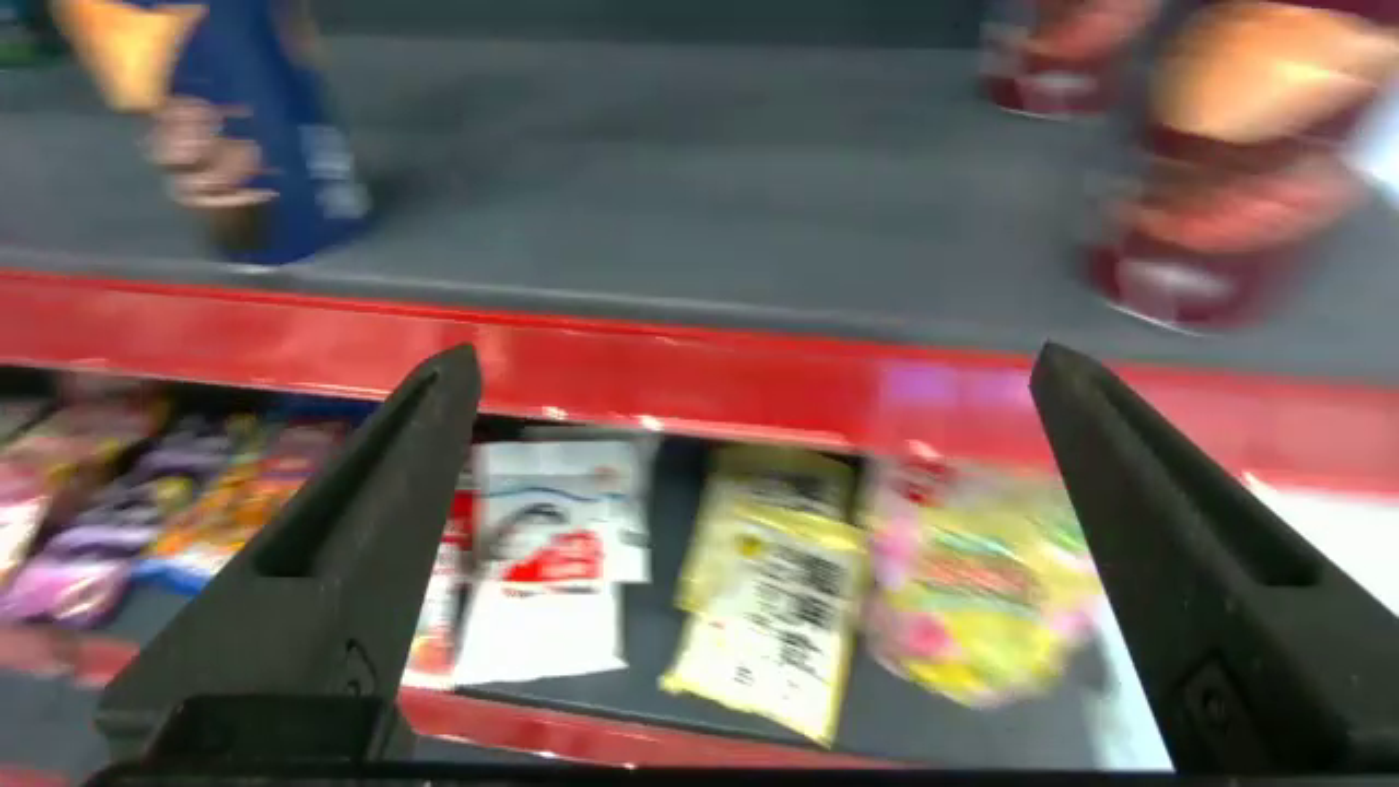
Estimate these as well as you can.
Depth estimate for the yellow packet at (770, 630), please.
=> roughly 59.3 cm
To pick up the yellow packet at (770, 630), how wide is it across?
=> roughly 11.9 cm
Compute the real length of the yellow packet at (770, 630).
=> roughly 18.0 cm
